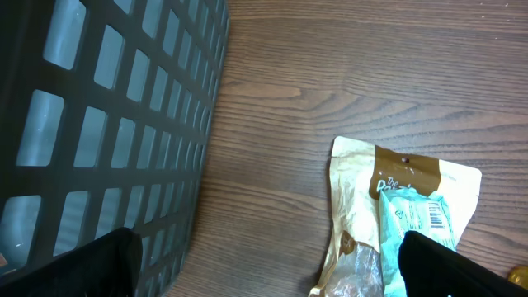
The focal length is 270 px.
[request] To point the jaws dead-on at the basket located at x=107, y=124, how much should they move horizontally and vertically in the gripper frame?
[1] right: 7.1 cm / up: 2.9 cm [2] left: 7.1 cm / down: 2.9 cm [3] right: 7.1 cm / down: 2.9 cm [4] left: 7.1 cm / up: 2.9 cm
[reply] [4] left: 7.1 cm / up: 2.9 cm
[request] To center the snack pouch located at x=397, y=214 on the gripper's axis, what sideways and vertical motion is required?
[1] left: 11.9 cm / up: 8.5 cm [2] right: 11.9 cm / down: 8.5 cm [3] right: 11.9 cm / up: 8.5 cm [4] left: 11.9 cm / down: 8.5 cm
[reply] [2] right: 11.9 cm / down: 8.5 cm
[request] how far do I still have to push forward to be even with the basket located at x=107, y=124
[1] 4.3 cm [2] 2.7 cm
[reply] [1] 4.3 cm
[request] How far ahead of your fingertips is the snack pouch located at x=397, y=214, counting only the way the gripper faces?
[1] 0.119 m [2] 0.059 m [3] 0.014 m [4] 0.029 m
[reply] [1] 0.119 m
